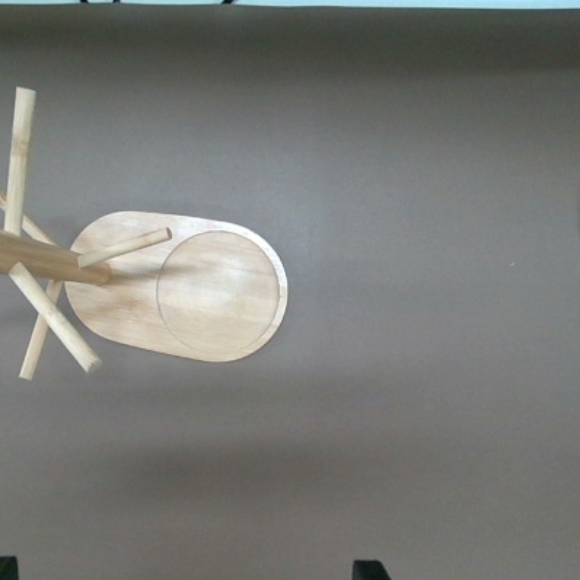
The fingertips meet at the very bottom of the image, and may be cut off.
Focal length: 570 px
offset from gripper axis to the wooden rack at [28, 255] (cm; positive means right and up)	-10.0, +10.5
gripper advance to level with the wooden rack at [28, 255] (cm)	16.3
